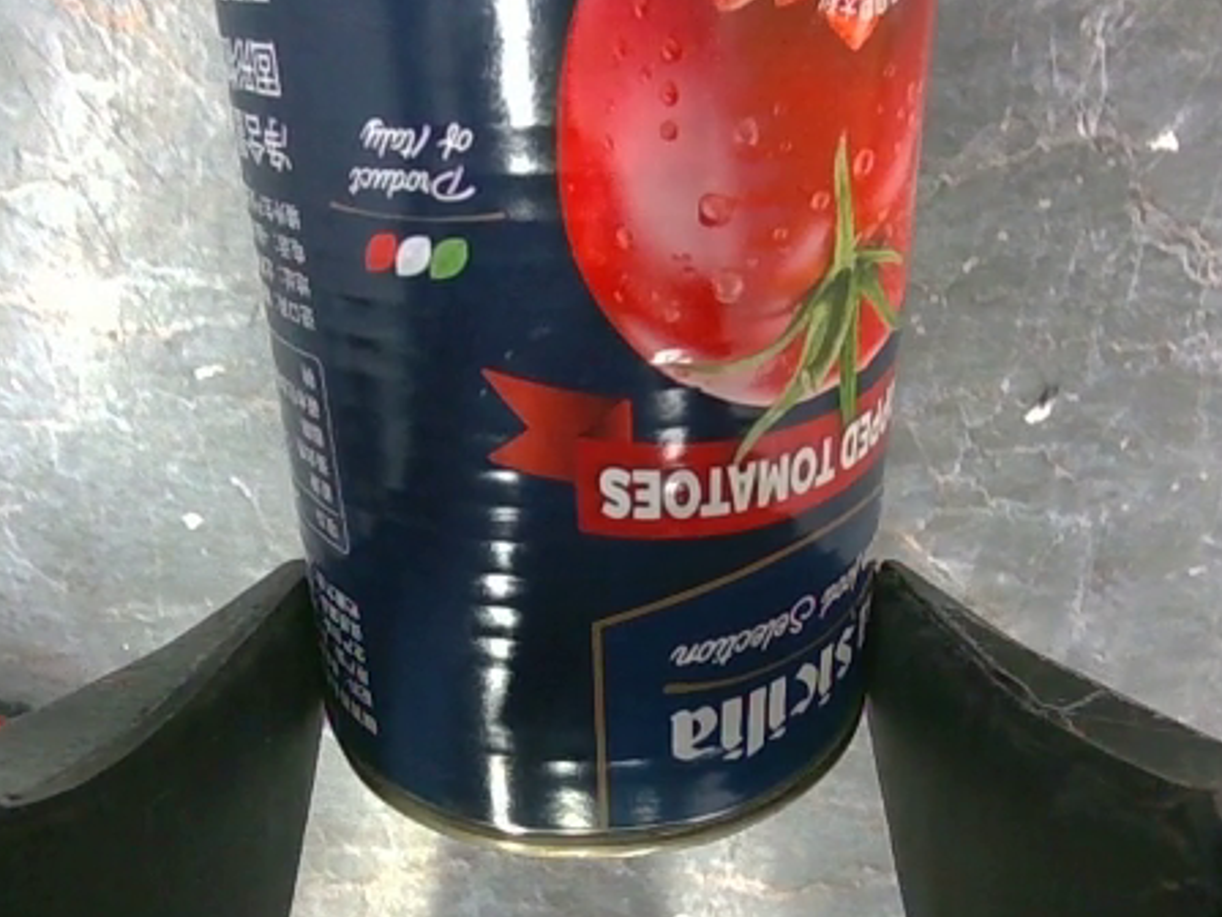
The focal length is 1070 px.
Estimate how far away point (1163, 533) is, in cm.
19.4
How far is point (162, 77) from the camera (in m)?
0.15
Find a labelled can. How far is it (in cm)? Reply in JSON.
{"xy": [576, 85], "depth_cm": 8.3}
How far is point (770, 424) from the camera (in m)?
0.10
